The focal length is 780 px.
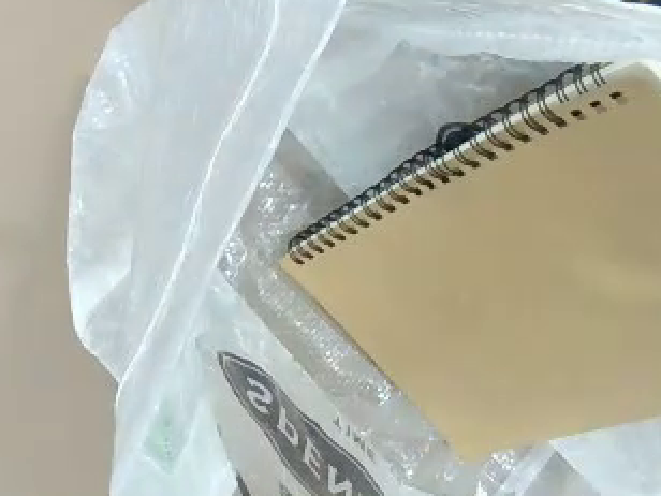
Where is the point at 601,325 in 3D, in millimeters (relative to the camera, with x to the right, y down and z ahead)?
(93, 25, 254)

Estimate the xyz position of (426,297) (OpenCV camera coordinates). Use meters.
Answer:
(0.036, 0.018, 0.288)

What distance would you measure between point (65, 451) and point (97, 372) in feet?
0.136

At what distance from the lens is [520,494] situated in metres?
0.341

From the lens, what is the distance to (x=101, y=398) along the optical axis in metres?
0.343

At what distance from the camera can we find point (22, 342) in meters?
0.333

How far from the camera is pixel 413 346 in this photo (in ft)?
1.026

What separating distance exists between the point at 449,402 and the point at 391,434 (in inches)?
1.33

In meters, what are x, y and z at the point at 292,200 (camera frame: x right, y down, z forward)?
(-0.016, -0.020, 0.335)

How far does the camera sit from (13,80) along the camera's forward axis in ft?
1.086

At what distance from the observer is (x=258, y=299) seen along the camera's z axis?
33.5 centimetres

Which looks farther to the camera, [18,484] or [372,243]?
[18,484]

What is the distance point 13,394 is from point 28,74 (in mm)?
149

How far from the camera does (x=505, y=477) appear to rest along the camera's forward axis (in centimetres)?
34.7

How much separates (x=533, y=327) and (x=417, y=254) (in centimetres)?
4.9

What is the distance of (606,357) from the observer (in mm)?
264

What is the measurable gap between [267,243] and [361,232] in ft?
0.204

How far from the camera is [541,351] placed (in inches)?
10.91

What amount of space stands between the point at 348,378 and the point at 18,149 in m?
0.182

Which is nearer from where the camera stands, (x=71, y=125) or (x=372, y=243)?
(x=372, y=243)
